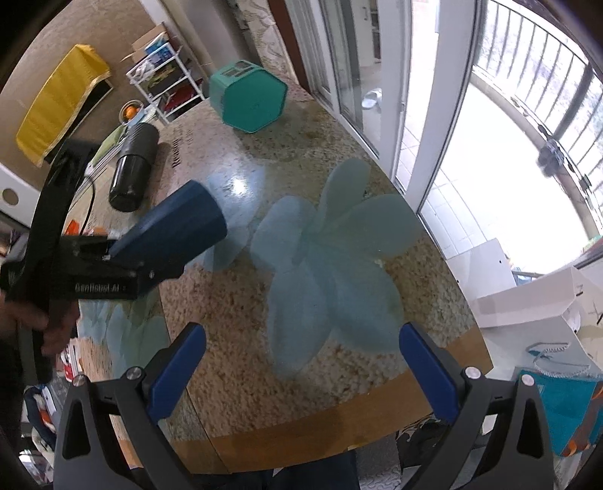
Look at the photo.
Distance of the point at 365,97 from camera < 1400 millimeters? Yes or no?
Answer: yes
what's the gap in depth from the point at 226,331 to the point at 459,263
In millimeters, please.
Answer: Something like 175 millimeters.
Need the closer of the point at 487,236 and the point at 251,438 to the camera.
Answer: Should be the point at 251,438.
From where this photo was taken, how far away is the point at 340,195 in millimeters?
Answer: The camera is 255 millimeters from the point at 340,195.
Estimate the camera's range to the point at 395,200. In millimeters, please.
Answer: 239 millimeters, roughly.
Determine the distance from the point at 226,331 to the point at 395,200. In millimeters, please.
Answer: Roughly 237 millimeters.
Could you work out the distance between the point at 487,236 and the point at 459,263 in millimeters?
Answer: Roughly 762 millimeters.
